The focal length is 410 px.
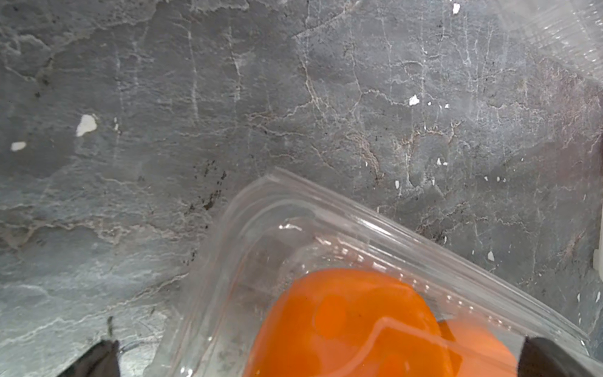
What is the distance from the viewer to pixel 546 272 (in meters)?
0.305

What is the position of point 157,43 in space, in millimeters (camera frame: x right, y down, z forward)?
(-43, -42, 122)

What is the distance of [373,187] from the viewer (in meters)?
0.186

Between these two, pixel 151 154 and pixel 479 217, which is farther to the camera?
pixel 479 217

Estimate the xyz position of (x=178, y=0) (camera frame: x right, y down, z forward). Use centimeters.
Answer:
(-3.8, -5.5, 12.2)

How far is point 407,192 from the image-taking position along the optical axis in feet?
0.654

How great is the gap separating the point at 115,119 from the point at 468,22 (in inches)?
6.79

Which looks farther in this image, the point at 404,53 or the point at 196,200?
the point at 404,53

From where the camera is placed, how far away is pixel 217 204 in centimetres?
14.5

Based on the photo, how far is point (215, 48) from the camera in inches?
5.20

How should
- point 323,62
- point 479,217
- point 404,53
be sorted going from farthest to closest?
point 479,217
point 404,53
point 323,62

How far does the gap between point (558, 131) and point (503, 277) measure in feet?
0.340

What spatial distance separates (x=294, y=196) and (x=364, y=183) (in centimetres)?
3.7

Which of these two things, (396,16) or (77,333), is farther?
(396,16)

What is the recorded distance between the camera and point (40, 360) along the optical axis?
126mm

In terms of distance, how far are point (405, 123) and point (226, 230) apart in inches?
3.75

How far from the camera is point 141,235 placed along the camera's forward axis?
0.134 m

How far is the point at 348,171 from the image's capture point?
175 mm

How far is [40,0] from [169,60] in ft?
0.114

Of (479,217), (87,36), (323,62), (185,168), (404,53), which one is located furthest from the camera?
(479,217)

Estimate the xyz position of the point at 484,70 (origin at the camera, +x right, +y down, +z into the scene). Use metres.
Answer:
(0.101, -0.062, 0.215)

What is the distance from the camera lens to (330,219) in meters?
0.175

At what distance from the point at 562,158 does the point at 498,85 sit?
104 mm
